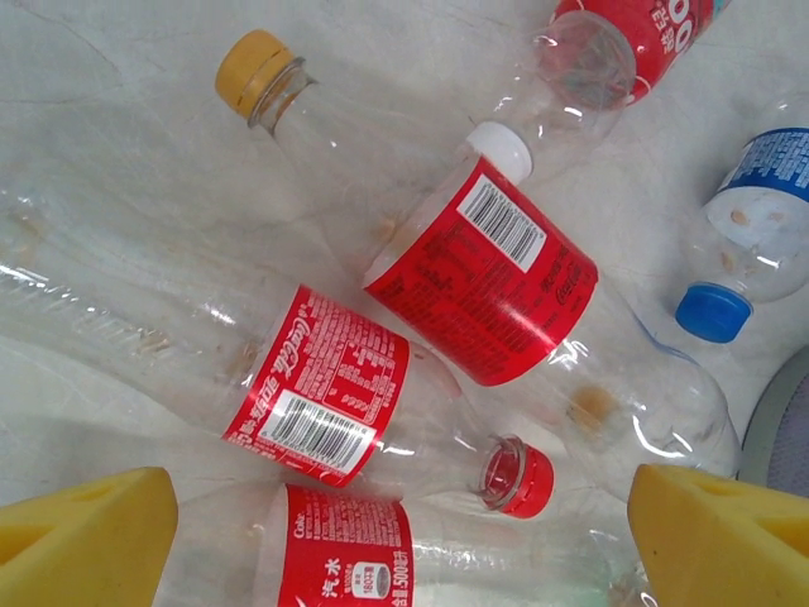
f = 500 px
Depth-wise, along the approach, the red screw cap at (x=536, y=484) lies in front of the fingers by 0.079 m.
The distance from the camera to the red labels at (x=322, y=386) is 0.158 m.
Relative to my fingers, the red screw cap at (x=536, y=484) is on my right.
